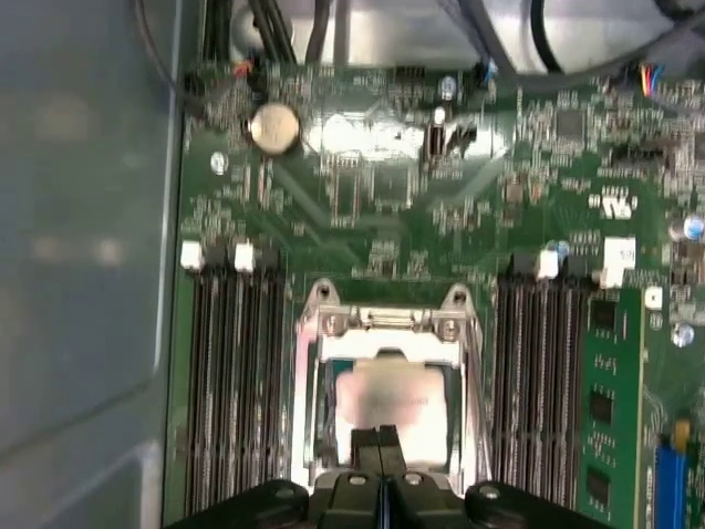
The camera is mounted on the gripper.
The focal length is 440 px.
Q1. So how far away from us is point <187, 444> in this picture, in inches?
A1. It's roughly 7.0 in from the lens.

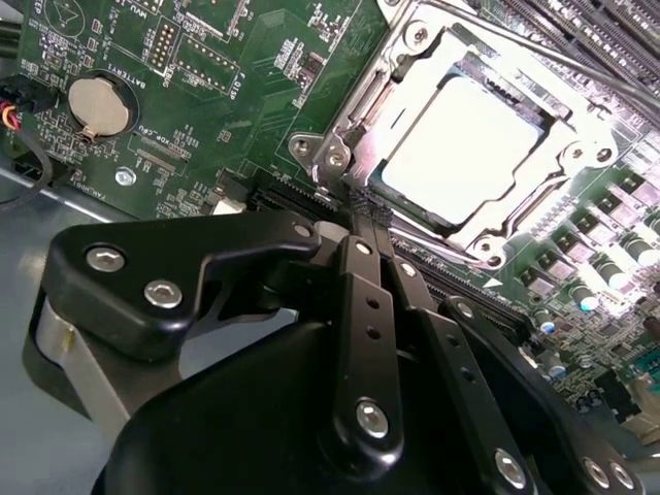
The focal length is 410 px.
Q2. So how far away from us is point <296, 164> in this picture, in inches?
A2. It's roughly 6.0 in from the lens.

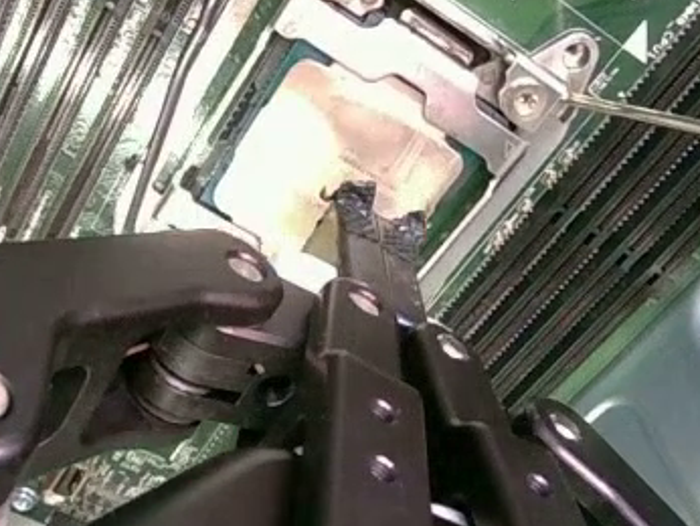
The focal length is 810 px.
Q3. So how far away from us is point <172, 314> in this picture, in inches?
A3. It's roughly 3.8 in from the lens.

